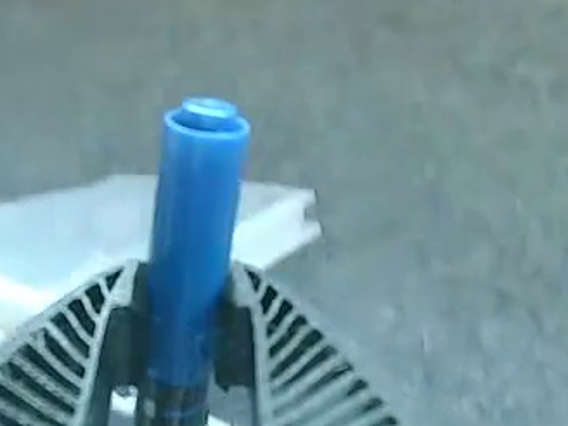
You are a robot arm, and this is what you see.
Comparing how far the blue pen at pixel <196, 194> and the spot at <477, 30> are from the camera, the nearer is the blue pen at pixel <196, 194>.
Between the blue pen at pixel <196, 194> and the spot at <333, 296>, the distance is 273 mm.
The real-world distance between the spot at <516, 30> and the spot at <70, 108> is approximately 282 mm.
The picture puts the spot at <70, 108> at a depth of 498 mm.
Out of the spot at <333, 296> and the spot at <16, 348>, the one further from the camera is the spot at <333, 296>.
